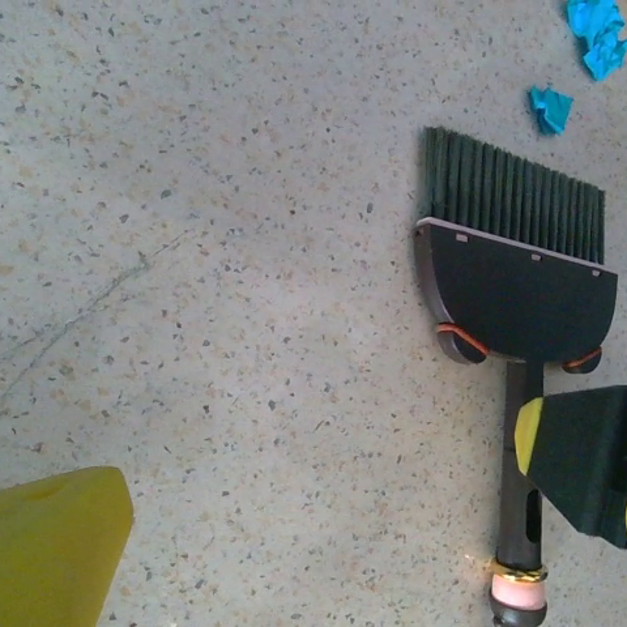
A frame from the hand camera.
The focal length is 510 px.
TCP lateral offset to the black hand brush near (x=520, y=281) (centimeters): 7.8 right
the black hand brush near (x=520, y=281) offset from the gripper tips along pointing direction (centimeters): 18.9
